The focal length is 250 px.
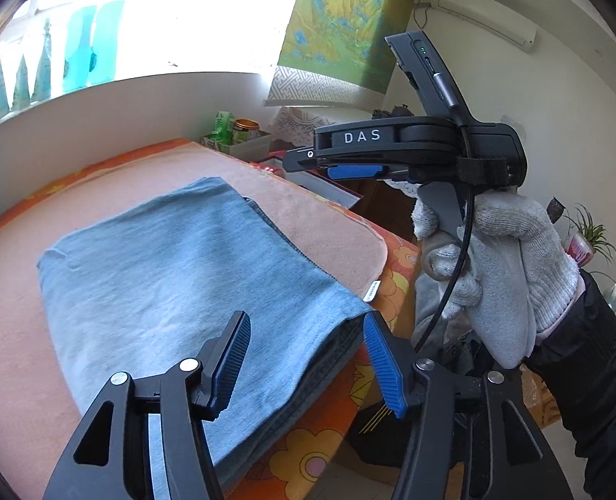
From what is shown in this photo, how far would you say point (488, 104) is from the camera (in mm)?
1144

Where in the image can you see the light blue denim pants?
(182, 274)

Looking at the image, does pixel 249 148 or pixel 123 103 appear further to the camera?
pixel 249 148

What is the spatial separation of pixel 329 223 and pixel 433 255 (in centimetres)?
21.0

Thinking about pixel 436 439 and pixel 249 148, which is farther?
pixel 249 148

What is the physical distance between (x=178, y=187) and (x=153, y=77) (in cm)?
29.8

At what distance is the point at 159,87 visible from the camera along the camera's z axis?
39.6 cm

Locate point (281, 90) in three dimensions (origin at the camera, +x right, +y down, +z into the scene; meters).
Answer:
(-0.087, -0.533, 0.717)

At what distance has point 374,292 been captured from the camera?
0.278 meters

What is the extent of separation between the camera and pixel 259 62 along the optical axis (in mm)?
625

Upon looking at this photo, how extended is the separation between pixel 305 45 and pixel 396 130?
0.806 m

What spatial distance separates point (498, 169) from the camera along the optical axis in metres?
0.117

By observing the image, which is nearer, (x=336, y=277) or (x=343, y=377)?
(x=343, y=377)

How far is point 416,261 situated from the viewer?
0.358 meters

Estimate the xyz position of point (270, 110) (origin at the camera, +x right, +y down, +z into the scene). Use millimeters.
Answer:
(-126, -475, 757)

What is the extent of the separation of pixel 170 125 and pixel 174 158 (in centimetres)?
13.4

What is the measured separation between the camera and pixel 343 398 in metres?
0.185

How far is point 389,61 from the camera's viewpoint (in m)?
1.246

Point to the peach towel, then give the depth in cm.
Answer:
(320, 217), 38.3 cm
